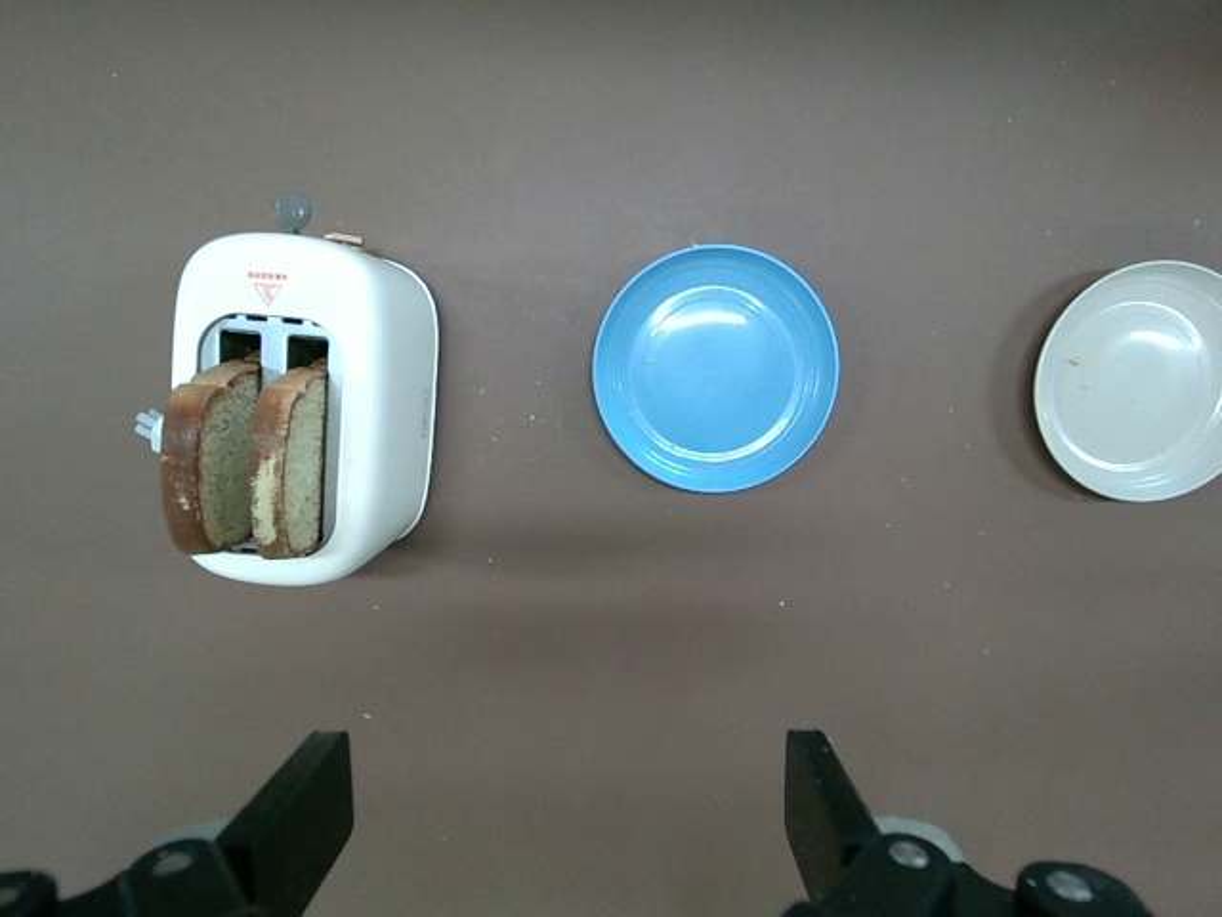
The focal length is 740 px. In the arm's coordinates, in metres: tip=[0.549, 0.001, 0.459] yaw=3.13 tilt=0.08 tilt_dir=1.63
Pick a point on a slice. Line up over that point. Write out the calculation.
Slice: at (205, 434)
Where the gripper would land: (602, 449)
Offset right in the image: about -0.210 m
Offset up in the image: about 0.045 m
Image right, in the arm's axes = (cos(yaw), sin(yaw)) = (cos(3.13), sin(3.13)) = (-1.000, 0.012)
Image up, in the arm's axes = (-sin(yaw), cos(yaw)) = (-0.012, -1.000)
Move = offset right * image right + offset up * image up = -0.210 * (-1.000, 0.012) + 0.045 * (-0.012, -1.000) = (0.209, -0.048) m
Goal = tip + move = (0.549, 0.001) + (0.209, -0.048) = (0.758, -0.047) m
Distance to move = sqrt(0.209^2 + (-0.048)^2) = 0.214 m
Lined up before moving (within 0.02 m)? 0.214 >= 0.02, so no
